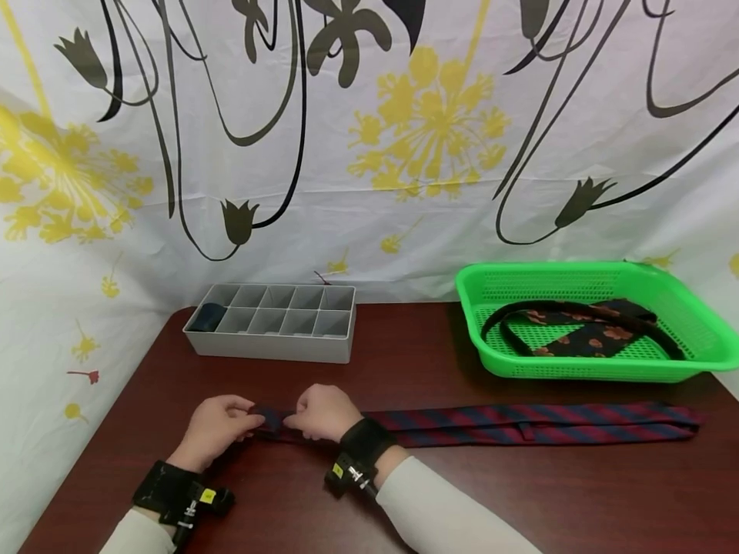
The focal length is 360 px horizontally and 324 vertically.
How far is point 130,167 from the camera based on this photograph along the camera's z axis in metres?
0.529

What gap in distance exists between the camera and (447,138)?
22.19 inches

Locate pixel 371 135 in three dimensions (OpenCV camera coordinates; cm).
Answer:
(0.2, -23.8, 55.1)

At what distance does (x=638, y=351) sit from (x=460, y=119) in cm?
53.2

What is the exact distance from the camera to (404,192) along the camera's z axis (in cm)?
62.0

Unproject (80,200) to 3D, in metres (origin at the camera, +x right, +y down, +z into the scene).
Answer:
(-0.423, -0.124, 0.488)

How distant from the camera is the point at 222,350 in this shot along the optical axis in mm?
648

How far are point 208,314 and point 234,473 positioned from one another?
12.13 inches

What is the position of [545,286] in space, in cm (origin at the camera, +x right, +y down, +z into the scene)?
(35.3, 2.2, 76.9)

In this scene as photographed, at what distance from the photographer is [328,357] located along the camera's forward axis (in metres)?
0.643

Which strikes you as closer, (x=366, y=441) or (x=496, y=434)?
(x=366, y=441)

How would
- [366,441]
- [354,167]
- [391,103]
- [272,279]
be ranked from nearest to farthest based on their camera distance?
1. [366,441]
2. [391,103]
3. [354,167]
4. [272,279]

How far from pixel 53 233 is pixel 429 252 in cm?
62.2

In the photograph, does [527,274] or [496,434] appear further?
[527,274]

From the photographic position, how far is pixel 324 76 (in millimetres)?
491

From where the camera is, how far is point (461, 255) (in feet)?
2.384

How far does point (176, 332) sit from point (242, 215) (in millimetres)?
326

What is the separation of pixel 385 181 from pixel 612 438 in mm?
530

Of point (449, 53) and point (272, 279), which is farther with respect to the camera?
point (272, 279)

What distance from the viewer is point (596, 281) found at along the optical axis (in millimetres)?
755

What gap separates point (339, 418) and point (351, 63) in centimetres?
52.5

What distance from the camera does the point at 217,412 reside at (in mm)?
496

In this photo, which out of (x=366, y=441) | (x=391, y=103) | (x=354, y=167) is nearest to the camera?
(x=366, y=441)
